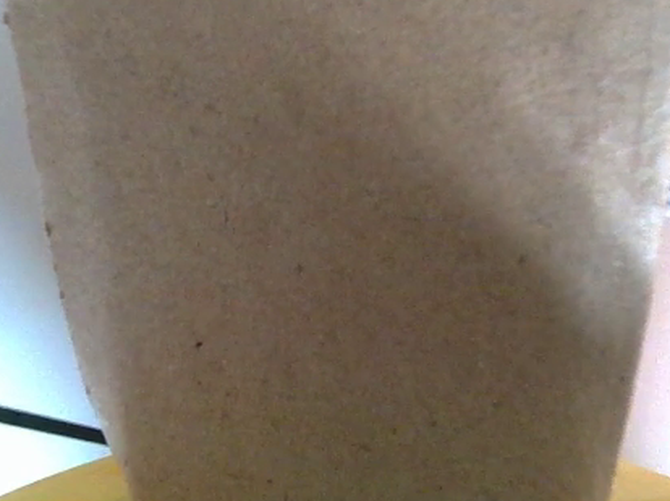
Q: Tell me if the point at 62,412 is farther away than the point at 130,469.
a: No b: Yes
A: b
Q: Depth reading at the point at 72,427?
a: 17.2 cm b: 25.9 cm
A: a
Q: From the tall cardboard panel @ 361,218, how far is the point at 62,412?
a: 25.7 cm b: 14.3 cm
A: b
Q: What's the camera's distance to the tall cardboard panel @ 361,218?
a: 5.6 cm b: 1.0 cm c: 3.1 cm d: 1.7 cm
A: a
Q: Give the depth of the point at 361,167 relative to the camera.
a: 8.2 cm b: 12.3 cm c: 5.5 cm d: 18.5 cm
A: c
Q: What's the camera depth reading for the point at 418,404?
a: 6.0 cm b: 10.7 cm c: 18.9 cm
A: a
